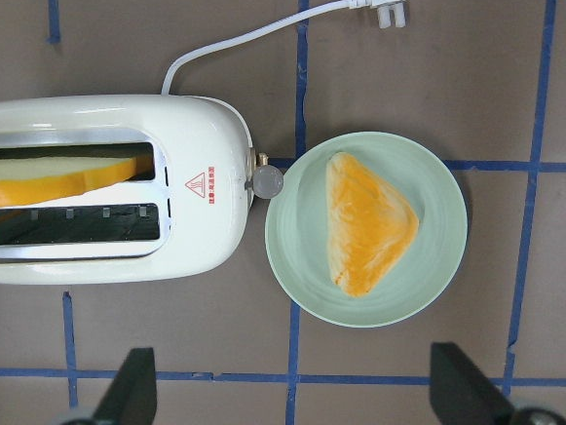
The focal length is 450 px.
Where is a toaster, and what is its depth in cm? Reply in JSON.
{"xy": [170, 222], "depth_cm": 30.4}
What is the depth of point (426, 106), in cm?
44.1
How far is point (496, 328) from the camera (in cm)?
47.9
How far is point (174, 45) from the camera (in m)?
0.437
